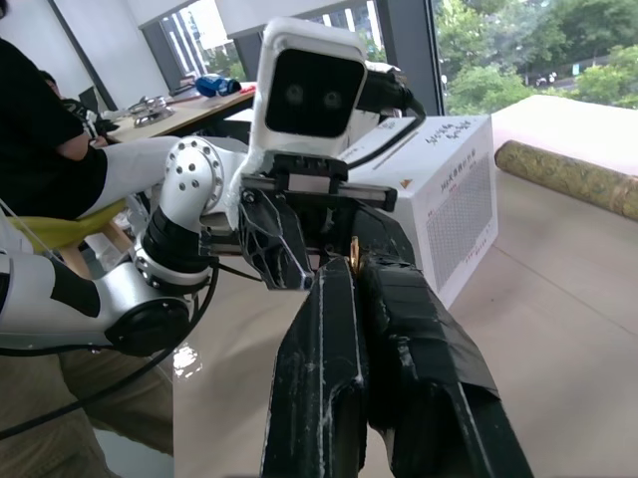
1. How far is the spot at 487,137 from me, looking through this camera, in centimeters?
Its depth is about 38.8 centimeters.
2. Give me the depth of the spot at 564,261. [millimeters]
About 395 millimeters from the camera.
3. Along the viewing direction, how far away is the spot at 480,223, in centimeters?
40.4 centimeters.
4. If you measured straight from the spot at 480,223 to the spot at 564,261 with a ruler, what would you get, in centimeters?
About 9.1 centimeters.
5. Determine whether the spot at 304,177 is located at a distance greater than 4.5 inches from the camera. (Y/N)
Y.
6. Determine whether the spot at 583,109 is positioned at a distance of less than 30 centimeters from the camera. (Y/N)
N.
